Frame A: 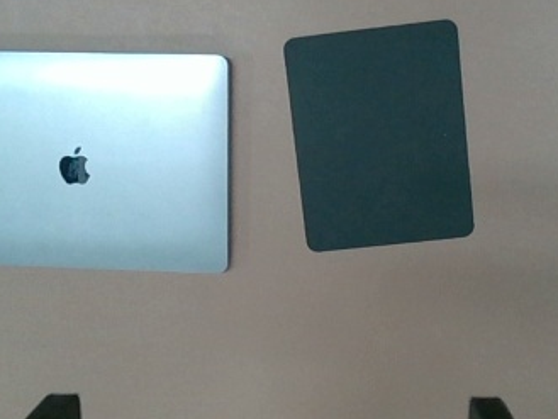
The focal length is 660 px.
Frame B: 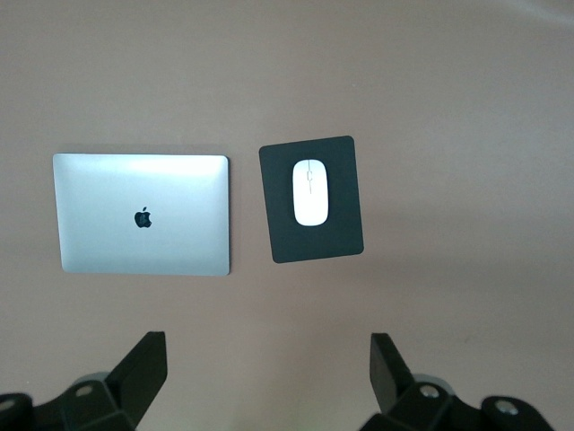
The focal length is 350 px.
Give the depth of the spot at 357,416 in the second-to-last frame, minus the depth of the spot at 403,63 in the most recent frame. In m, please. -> 0.104
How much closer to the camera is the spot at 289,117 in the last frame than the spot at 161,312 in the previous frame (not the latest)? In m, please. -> 0.089
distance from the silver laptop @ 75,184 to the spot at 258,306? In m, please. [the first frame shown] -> 0.217
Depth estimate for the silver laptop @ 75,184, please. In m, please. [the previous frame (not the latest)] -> 0.655
